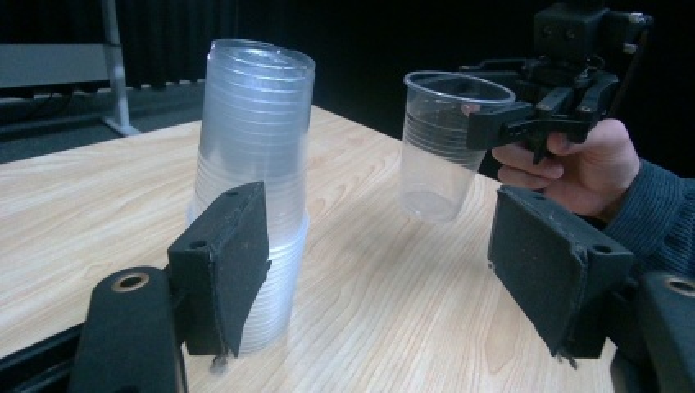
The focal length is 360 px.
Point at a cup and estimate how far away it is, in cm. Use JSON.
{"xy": [428, 195], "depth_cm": 25.4}
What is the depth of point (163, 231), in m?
0.314
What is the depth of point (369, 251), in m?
0.351
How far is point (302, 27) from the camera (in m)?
1.263
